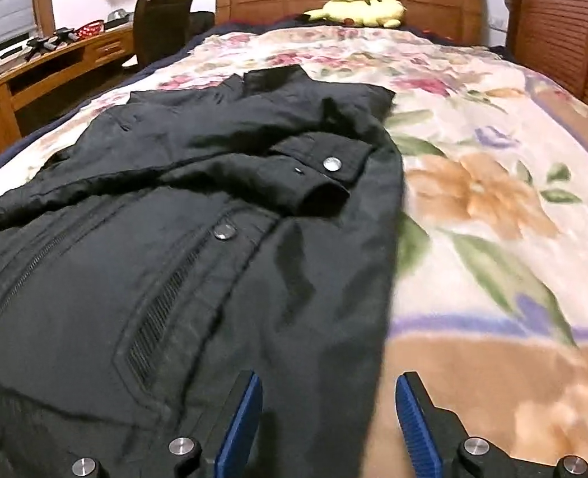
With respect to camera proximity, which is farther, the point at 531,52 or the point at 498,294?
the point at 531,52

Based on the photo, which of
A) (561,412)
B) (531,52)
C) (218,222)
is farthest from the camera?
(531,52)

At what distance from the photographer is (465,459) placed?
6.1 centimetres

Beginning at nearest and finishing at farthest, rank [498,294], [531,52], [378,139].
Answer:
[498,294]
[378,139]
[531,52]

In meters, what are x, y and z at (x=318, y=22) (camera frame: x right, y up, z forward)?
(0.090, 1.071, 1.514)

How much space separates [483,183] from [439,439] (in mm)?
270

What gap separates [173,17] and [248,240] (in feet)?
5.613

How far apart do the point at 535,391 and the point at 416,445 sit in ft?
0.315

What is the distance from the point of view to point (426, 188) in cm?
27.7

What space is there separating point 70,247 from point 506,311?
0.293 m

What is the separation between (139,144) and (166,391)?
0.912 feet

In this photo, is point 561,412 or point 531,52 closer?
point 561,412

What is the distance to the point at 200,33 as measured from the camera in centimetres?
174.3

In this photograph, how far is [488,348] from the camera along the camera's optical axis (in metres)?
0.150

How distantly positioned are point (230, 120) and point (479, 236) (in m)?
0.248

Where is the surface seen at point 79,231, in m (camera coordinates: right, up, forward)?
(-0.171, 0.013, 0.248)

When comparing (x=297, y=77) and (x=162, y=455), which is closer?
(x=162, y=455)

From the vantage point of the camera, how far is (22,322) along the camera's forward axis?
175mm

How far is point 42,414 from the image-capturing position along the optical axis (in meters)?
0.127

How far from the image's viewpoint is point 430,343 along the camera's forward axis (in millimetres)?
156

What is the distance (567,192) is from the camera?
275 mm

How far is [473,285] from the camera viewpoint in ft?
0.607

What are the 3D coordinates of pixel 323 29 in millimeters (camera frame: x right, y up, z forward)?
(109, 956, 1412)
